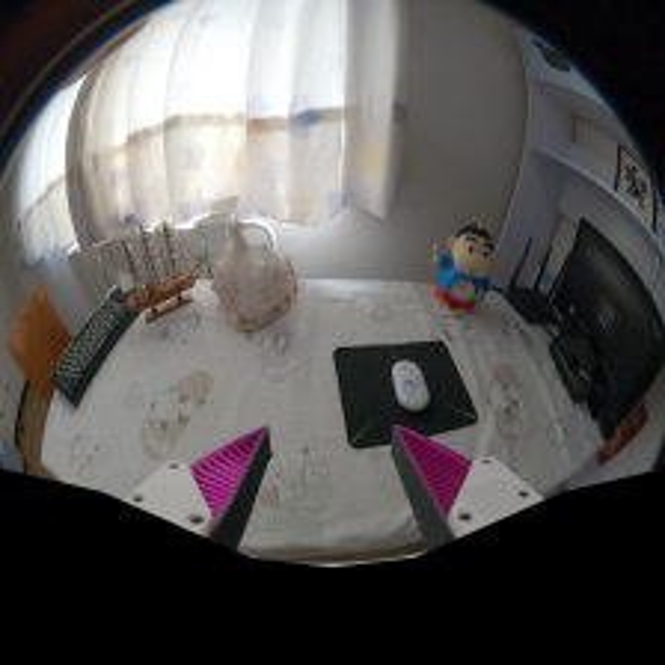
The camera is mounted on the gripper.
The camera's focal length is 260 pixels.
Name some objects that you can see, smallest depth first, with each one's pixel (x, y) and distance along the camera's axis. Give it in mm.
- black mouse pad: [372, 411]; 418 mm
- white computer mouse: [411, 390]; 420 mm
- wooden ship model: [158, 289]; 483 mm
- cartoon boy figurine: [464, 277]; 556 mm
- black keyboard: [535, 307]; 645 mm

